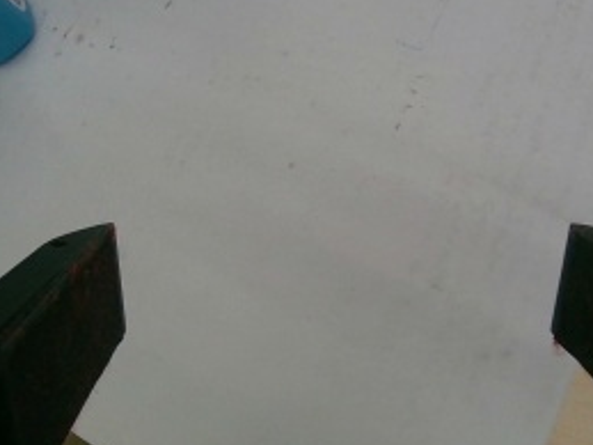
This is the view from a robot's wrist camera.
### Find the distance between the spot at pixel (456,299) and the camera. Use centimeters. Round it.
26 cm

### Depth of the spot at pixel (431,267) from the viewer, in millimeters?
261 mm

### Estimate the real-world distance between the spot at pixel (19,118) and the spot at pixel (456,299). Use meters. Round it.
0.29 m

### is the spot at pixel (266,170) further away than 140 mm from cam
Yes

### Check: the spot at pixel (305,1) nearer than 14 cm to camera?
No

